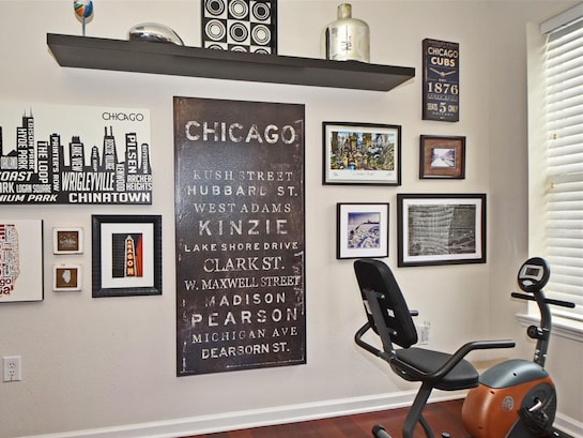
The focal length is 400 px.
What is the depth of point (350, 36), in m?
2.203
